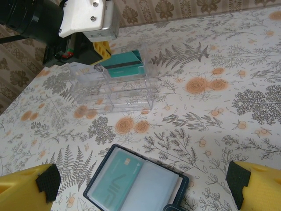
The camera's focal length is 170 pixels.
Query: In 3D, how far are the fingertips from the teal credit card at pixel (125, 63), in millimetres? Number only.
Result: 299
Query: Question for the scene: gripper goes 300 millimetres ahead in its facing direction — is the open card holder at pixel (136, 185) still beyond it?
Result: No
